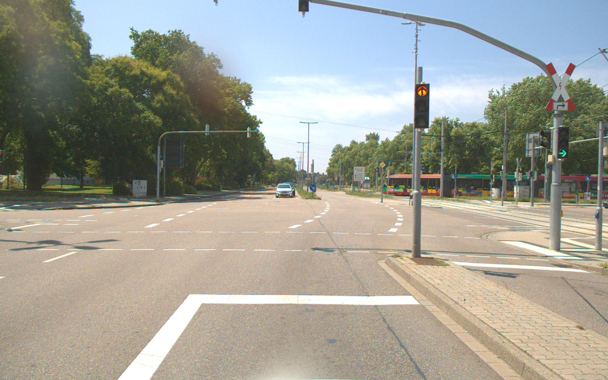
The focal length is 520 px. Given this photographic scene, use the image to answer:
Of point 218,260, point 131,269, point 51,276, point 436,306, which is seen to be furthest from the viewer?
point 218,260

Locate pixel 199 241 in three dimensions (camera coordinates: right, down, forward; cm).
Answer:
(-271, 126, 1350)

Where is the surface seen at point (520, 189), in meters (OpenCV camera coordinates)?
(26.38, -0.05, 63.47)

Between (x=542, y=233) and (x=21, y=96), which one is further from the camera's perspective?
(x=21, y=96)

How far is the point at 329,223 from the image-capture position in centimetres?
2030

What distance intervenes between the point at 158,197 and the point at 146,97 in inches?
634

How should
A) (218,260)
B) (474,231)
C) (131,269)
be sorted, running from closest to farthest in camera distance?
(131,269) → (218,260) → (474,231)

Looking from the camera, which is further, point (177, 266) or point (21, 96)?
point (21, 96)

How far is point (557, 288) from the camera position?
8.04 meters

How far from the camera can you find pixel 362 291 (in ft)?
24.4

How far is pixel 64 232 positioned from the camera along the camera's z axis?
15.8 m

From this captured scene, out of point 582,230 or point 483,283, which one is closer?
point 483,283

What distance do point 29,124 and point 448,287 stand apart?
139 feet

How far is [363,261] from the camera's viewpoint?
33.6ft

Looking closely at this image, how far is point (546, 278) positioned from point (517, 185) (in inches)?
2325

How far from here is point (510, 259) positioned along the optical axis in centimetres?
1150

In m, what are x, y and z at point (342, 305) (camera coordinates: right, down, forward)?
(0.48, 1.38, 6.57)

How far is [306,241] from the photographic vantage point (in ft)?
44.5

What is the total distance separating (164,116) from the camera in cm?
5205

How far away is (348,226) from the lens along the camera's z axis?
728 inches

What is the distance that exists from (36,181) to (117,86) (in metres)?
24.8

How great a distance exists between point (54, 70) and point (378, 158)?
26.9 m

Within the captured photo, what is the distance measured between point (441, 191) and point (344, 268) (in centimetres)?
6205
